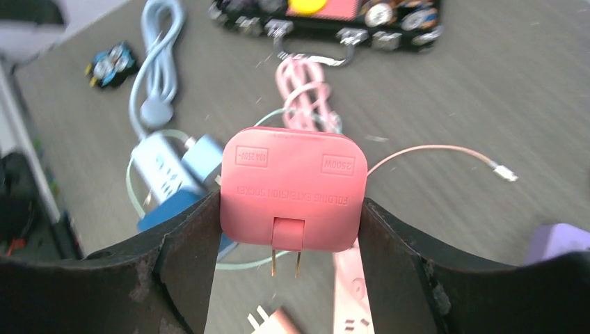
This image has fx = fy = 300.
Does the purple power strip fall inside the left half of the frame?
No.
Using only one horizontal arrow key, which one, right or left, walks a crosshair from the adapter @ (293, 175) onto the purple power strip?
Right.
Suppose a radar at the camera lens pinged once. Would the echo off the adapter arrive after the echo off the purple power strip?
No.
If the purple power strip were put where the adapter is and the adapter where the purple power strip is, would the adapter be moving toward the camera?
No.
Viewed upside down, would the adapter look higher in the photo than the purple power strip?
No.
